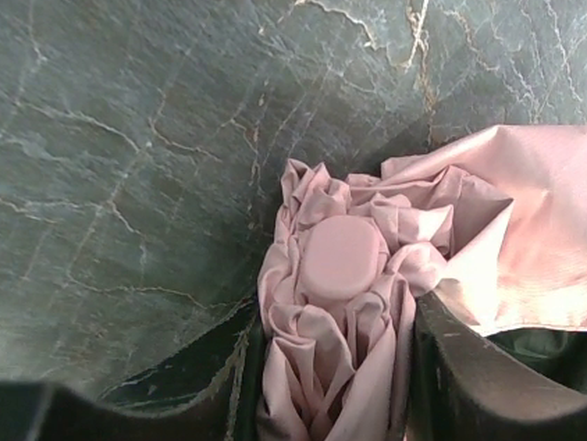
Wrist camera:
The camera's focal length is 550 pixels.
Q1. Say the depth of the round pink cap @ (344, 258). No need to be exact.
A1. The depth is 11 centimetres.

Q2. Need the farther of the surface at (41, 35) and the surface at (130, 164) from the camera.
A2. The surface at (130, 164) is farther.

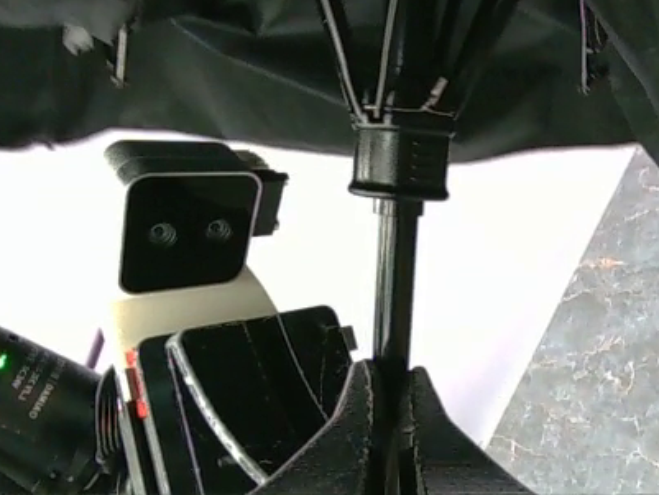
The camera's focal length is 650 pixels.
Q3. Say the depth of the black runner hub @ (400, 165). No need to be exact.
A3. The depth is 13 centimetres.

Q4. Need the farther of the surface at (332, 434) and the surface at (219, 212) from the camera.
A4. The surface at (219, 212) is farther.

